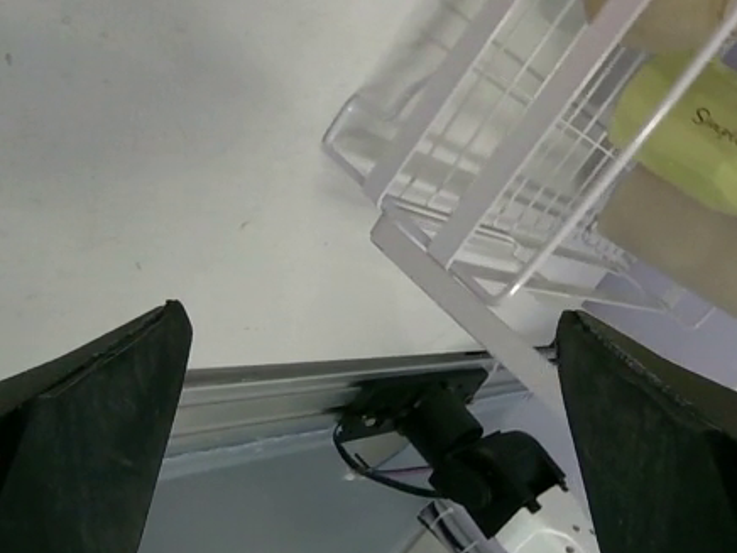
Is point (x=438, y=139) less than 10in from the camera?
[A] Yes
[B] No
B
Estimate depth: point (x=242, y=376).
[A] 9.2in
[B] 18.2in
B
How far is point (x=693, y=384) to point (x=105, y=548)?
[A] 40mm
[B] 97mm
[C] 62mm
B
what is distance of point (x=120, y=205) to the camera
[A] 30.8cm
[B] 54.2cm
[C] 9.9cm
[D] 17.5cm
A
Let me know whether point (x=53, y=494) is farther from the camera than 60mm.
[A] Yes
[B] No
A
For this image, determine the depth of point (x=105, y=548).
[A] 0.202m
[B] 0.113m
B
